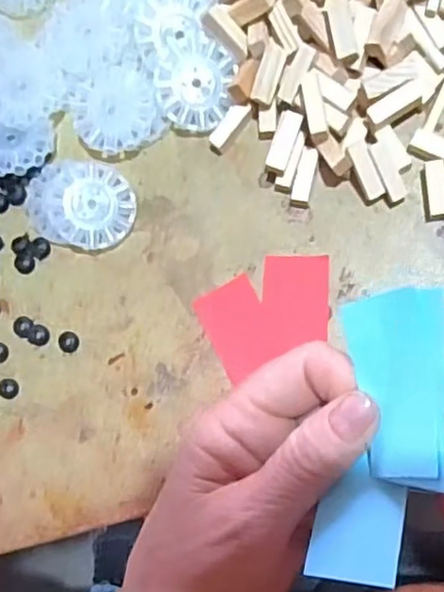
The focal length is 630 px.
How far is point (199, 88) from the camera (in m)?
0.294
